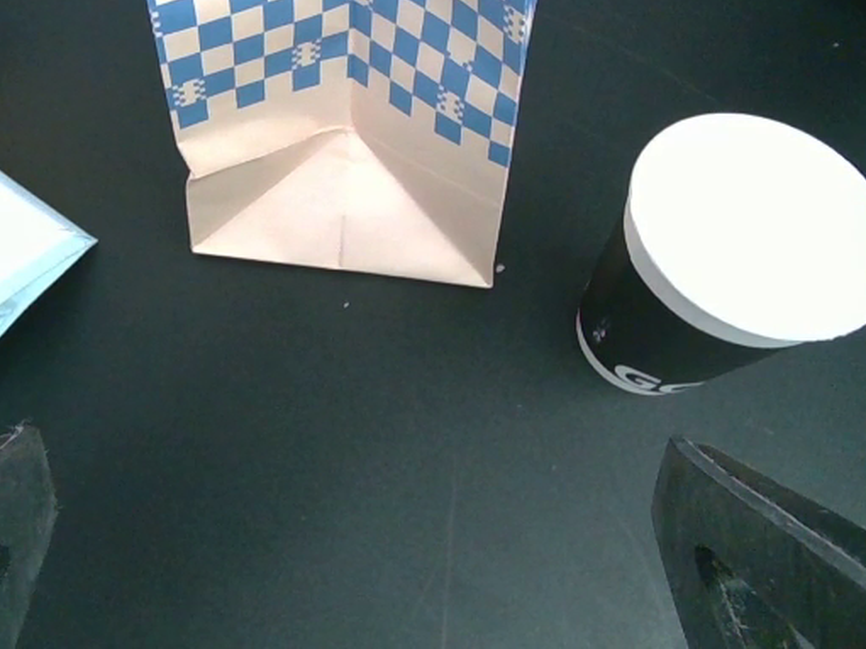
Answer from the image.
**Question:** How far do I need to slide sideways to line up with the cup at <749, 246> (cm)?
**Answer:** From here, 13 cm to the right.

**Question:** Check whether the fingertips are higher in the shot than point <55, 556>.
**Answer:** Yes.

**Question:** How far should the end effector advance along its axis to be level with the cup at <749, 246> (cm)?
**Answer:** 13 cm along the approach axis.

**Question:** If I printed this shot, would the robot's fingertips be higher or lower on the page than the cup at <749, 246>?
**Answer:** The robot's fingertips are lower in the shot.

